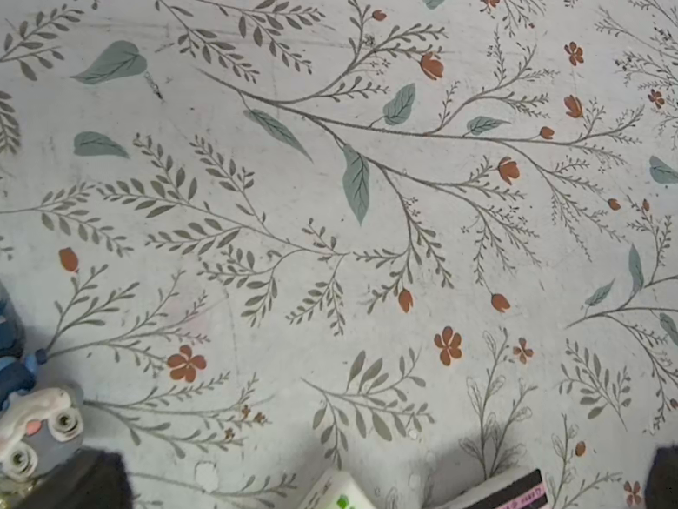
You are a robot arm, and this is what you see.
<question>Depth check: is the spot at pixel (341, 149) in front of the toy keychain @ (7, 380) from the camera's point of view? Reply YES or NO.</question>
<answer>NO</answer>
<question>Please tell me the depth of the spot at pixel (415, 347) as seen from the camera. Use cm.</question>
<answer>30.8 cm</answer>
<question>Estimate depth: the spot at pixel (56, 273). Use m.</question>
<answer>0.266 m</answer>
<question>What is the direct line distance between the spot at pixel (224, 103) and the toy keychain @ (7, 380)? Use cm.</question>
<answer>14.3 cm</answer>
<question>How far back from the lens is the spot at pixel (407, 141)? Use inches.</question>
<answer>12.9 in</answer>
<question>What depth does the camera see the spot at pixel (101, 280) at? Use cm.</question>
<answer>27.0 cm</answer>
